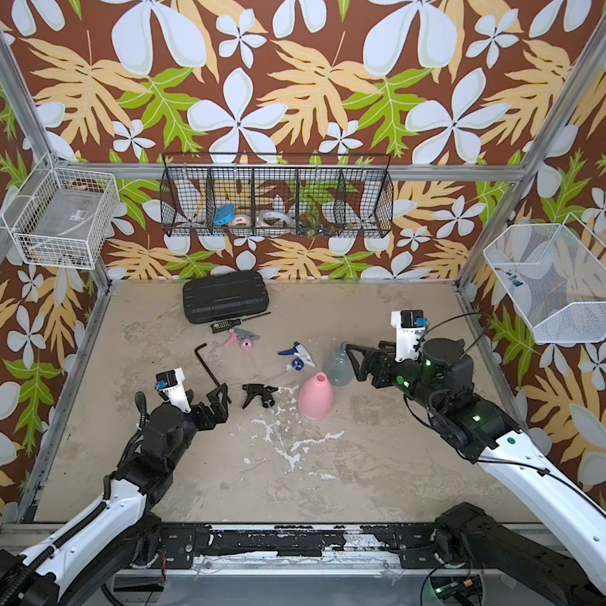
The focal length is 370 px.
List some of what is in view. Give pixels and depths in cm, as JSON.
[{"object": "pink grey spray nozzle", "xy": [246, 338], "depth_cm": 106.8}, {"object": "black yellow screwdriver", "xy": [224, 325], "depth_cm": 109.7}, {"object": "black plastic tool case", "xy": [230, 295], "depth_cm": 111.4}, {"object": "white tape roll", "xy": [275, 218], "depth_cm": 100.6}, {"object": "blue tape roll", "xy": [224, 215], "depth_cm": 96.9}]
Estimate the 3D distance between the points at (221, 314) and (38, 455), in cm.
58.2
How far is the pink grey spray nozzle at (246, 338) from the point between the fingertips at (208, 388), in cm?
25.7
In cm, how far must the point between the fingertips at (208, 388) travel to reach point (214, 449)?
17.0
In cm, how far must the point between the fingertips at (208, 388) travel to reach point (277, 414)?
20.3
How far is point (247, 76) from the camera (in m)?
0.797
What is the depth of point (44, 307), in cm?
94.0
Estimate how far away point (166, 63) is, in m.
0.778
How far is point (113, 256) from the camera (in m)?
1.196
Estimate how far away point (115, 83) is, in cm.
80.8
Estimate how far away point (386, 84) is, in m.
0.813
